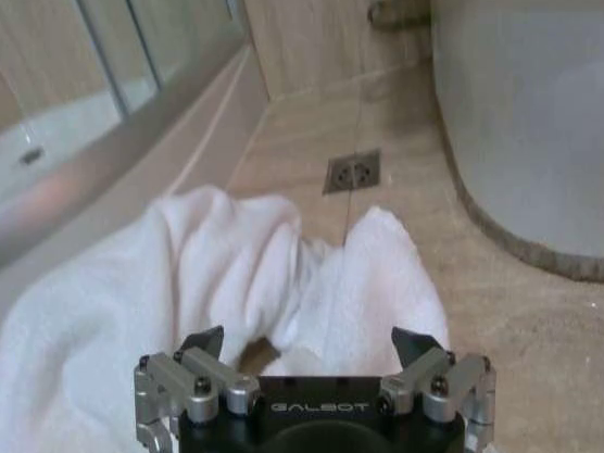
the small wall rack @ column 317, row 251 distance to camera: not visible
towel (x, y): column 200, row 290
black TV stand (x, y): black TV stand not found
